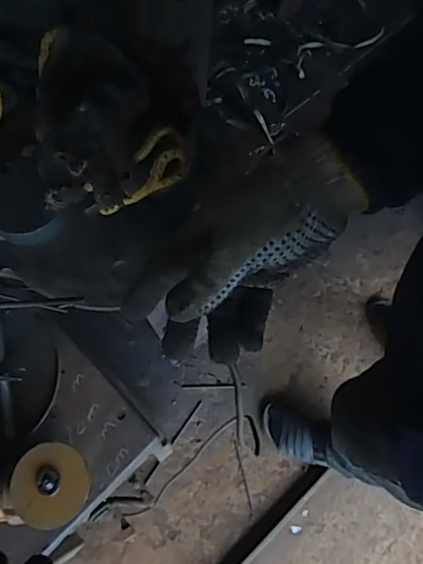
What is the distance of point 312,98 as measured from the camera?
1072mm

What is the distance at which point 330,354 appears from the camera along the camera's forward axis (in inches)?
51.28

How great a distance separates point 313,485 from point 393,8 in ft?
3.60

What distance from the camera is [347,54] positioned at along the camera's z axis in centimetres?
109.3

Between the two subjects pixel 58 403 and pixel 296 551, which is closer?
pixel 58 403

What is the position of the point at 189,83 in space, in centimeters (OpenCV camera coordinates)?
(-1.8, -16.4, 41.5)

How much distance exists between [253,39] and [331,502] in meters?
1.03

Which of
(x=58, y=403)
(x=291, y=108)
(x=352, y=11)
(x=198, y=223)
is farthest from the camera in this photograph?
(x=352, y=11)

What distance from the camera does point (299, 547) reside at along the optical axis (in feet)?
3.87

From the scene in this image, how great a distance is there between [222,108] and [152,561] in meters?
0.98

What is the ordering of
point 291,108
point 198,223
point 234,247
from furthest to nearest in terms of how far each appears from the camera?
point 291,108, point 198,223, point 234,247

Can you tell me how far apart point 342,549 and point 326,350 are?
438 millimetres

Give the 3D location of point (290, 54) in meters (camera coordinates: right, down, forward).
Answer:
(0.164, -0.477, 1.065)

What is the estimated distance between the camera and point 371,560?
1199mm

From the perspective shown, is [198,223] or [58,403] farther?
[58,403]

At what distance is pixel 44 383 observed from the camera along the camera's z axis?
73.6 cm

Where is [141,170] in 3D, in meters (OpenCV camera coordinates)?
(-0.052, -0.083, 0.371)

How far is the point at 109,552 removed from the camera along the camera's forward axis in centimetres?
114.3

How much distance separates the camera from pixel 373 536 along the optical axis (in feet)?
3.96

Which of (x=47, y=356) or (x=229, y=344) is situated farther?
(x=47, y=356)

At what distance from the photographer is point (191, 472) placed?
3.923ft

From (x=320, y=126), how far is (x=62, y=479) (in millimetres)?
843

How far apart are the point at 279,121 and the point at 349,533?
0.92 m
